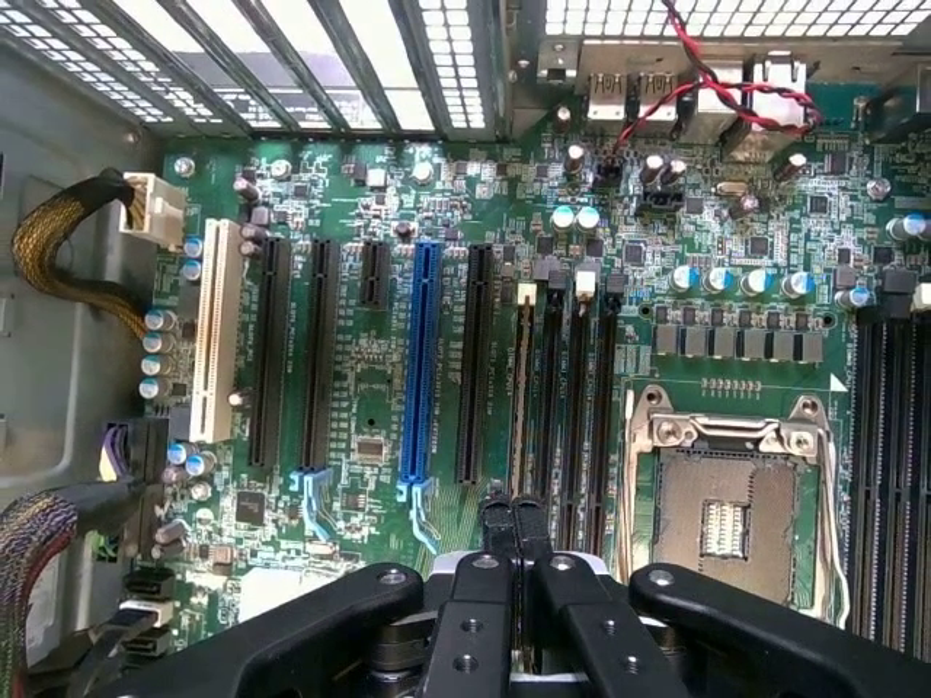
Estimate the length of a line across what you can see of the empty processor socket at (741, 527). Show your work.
Real span ≈ 4.8 cm
Edge pixels: (658, 522), (791, 530)
Apparent span = sqrt((791 - 658)^2 + (530 - 522)^2) = 133 px
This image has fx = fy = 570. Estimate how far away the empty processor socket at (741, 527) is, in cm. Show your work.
Distance = focal length * real span / apparent span = 570 * 4.8 / 133 = 20.6 cm
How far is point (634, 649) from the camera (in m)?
0.079
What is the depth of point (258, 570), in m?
0.224
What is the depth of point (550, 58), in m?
0.197
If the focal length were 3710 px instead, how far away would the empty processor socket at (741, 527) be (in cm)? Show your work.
Distance = focal length * real span / apparent span = 3710 * 4.8 / 133 = 133.9 cm
